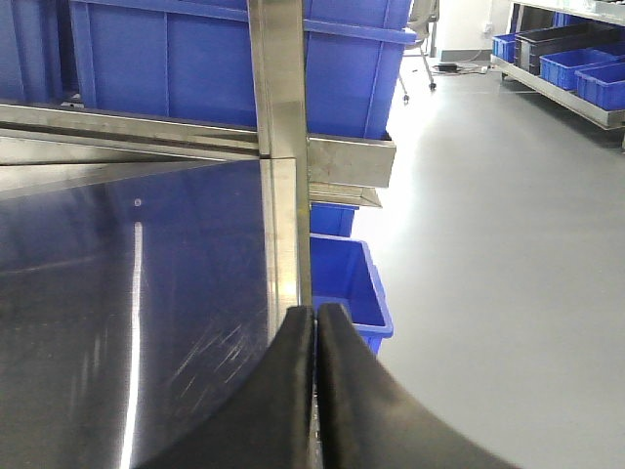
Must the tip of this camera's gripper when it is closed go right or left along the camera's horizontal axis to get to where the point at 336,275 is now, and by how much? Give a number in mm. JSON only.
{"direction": "right", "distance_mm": 64}

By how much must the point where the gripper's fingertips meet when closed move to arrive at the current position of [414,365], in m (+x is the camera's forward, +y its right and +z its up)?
(1.203, 0.280, -0.369)

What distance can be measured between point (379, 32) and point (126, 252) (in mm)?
433

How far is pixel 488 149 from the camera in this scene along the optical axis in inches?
111.41

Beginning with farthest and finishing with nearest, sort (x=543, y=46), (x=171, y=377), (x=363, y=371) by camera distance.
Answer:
(x=543, y=46)
(x=171, y=377)
(x=363, y=371)

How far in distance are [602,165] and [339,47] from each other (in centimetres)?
244.9

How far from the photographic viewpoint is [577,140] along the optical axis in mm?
2951

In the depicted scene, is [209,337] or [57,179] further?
[57,179]

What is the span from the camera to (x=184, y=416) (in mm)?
278

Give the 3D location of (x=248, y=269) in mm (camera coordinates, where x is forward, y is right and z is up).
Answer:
(409, -53, -42)

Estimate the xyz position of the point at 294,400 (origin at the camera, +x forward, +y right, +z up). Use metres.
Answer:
(0.076, -0.003, -0.028)

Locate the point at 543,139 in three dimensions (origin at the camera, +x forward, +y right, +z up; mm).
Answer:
(2967, 1410, 490)

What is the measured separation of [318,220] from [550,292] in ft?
2.847

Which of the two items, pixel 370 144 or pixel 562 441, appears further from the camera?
pixel 562 441

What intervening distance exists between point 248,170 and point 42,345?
324mm

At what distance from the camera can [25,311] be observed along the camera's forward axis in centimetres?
36.3

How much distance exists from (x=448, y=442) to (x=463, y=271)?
5.736ft

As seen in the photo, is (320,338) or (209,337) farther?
(209,337)

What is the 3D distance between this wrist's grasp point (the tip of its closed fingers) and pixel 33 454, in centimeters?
22.0

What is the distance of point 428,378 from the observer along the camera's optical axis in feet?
4.214

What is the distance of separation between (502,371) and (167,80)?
1.124 m

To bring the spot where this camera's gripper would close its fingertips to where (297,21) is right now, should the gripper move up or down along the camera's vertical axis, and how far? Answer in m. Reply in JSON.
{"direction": "up", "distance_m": 0.257}

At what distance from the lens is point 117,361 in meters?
0.318

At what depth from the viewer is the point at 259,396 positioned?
7.7 cm

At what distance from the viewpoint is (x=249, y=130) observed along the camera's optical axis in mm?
658

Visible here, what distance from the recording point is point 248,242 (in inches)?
17.55

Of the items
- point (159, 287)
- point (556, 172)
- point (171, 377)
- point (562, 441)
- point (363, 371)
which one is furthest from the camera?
point (556, 172)
